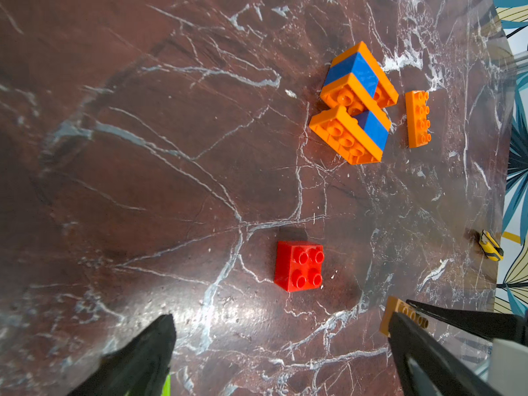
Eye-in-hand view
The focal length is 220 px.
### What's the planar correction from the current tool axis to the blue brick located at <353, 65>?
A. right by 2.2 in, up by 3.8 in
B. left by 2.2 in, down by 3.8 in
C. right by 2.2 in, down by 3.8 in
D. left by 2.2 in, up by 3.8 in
A. right by 2.2 in, up by 3.8 in

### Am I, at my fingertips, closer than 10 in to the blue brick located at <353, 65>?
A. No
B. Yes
B. Yes

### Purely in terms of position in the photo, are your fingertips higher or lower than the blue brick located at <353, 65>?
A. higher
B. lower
B. lower

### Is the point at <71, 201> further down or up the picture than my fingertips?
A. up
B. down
A. up

